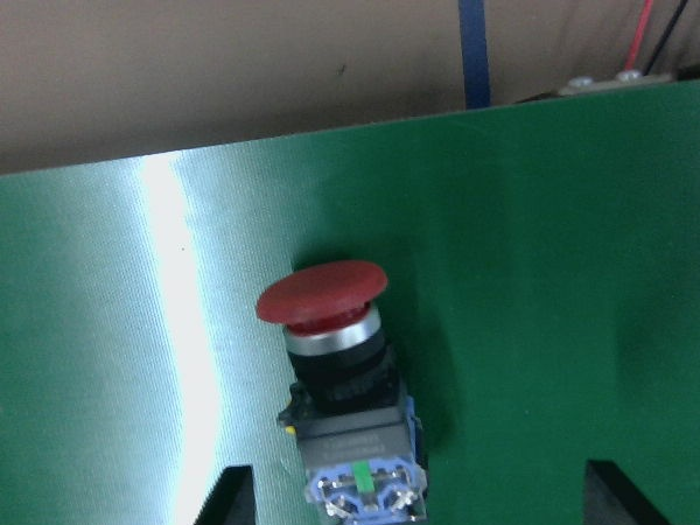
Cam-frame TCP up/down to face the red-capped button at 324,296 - Up.
